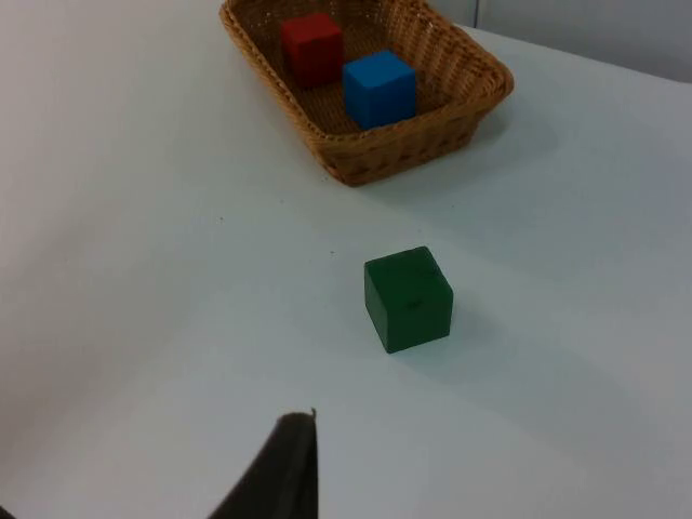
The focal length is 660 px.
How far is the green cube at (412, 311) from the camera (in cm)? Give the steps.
Actual size ≈ 6.7 cm
Edge pixels: (395, 254), (422, 343)
Size in the image = √((422 − 395)² + (343 − 254)²) = 93 px
Depth = focal length × actual size / size in the image = 660 × 6.7 / 93 = 47.5 cm
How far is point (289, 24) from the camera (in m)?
0.664
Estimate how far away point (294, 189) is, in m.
0.593
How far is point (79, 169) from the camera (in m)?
0.625
